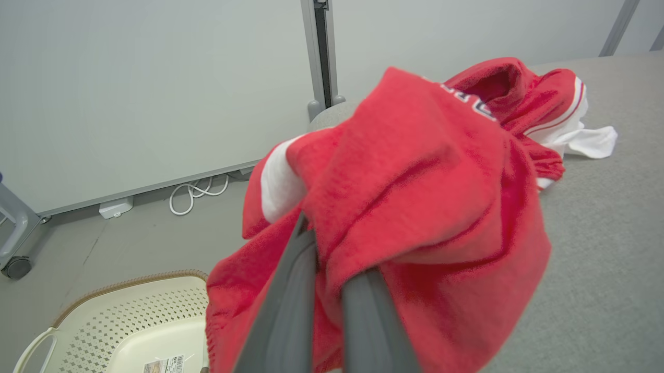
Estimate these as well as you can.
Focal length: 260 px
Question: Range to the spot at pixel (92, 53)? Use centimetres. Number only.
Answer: 54.4

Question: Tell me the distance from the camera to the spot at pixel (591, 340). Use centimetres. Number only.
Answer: 16.0

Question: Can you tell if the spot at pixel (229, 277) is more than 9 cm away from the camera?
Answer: Yes.

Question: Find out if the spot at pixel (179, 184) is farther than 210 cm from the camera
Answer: No.

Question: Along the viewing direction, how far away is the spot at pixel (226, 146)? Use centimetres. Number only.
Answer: 77.9

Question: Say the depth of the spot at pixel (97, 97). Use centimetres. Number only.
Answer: 60.1

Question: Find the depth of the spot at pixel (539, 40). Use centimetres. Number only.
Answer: 81.4

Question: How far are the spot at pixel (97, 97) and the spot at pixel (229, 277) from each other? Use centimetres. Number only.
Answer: 76.6

